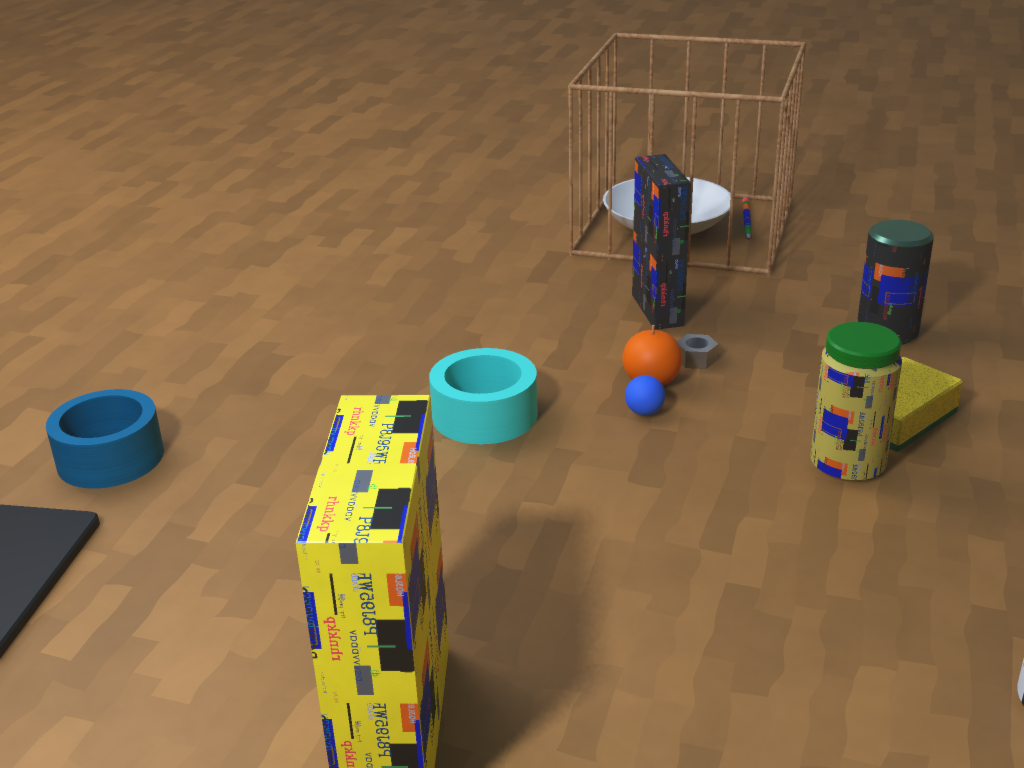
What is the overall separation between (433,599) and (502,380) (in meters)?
0.44

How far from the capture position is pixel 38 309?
1.47 m

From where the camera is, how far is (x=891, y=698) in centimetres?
88.1

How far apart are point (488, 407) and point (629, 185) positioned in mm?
610

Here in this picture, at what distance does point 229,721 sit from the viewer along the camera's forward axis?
881mm

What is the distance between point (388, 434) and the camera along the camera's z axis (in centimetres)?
78.4

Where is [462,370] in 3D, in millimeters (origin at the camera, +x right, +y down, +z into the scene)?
(-50, -14, 1239)

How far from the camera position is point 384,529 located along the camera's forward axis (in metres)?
0.70

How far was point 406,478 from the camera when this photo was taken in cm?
74.0

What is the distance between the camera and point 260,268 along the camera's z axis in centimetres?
154.9

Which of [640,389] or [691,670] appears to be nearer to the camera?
[691,670]

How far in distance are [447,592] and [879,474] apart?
0.42 meters

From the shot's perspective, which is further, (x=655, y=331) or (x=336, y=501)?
(x=655, y=331)

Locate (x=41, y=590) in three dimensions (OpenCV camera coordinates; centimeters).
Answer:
(-38.1, 16.7, 99.7)

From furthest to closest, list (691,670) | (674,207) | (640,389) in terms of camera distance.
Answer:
(674,207)
(640,389)
(691,670)

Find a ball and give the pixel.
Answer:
(645, 395)

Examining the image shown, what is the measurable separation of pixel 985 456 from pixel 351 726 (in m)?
0.68

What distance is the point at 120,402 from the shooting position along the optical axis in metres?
1.19
